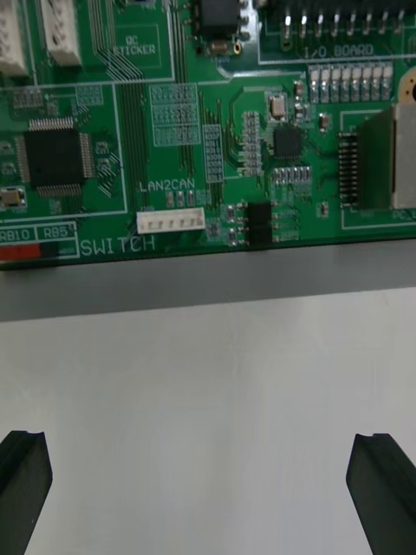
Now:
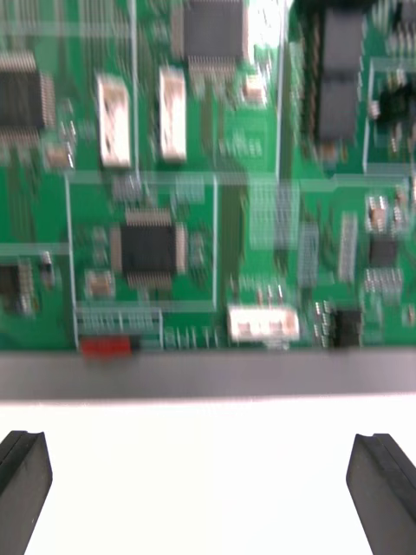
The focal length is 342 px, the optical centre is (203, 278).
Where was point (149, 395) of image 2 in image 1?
[73, 308]
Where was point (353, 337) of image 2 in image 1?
[266, 231]
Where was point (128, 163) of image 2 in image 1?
[24, 70]
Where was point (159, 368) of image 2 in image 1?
[80, 280]
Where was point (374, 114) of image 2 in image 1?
[260, 1]
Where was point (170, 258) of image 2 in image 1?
[77, 165]
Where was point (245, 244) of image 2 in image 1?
[149, 145]
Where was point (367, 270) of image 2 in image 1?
[274, 163]
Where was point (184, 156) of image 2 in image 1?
[77, 59]
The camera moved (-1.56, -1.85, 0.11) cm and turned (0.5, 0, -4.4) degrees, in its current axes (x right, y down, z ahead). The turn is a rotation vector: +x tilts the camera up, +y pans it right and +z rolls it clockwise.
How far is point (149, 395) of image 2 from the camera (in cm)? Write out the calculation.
In image 1: (73, 308)
Lens distortion: small
Without the rotation = (73, 308) rotated by (-0.5, 0, 4.4) degrees = (71, 301)
Shift in y = 301 - 395 = -94 px
Pixels from centre = 301 - 278 = 23 px
Depth = (focal length * move down - pixels from centre * move ahead) / shift = (342 * (-1.85) - 23 * 0.11) / (-94) = (-632.7 - 2.53) / (-94) = -635.23 / (-94) = 6.8 cm
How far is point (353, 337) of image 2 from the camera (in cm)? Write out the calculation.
In image 1: (266, 231)
Lens distortion: small
Without the rotation = (266, 231) rotated by (-0.5, 0, 4.4) degrees = (269, 239)
Shift in y = 239 - 337 = -98 px
Pixels from centre = 239 - 278 = -39 px
Depth = (focal length * move down - pixels from centre * move ahead) / shift = (342 * (-1.85) - (-39) * 0.11) / (-98) = (-632.7 - (-4.29)) / (-98) = -628.41 / (-98) = 6.4 cm
